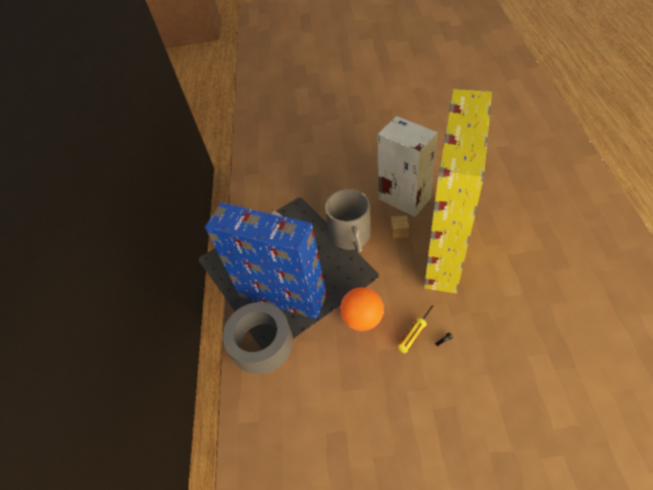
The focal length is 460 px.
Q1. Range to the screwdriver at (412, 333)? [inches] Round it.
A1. Roughly 31 in

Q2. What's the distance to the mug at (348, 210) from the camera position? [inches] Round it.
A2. Roughly 38 in

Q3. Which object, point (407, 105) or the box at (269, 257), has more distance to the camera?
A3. Point (407, 105)

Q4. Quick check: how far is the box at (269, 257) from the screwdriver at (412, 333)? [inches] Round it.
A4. Roughly 11 in

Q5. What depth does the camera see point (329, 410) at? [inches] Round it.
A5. Roughly 29 in

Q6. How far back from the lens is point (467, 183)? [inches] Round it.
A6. Roughly 25 in

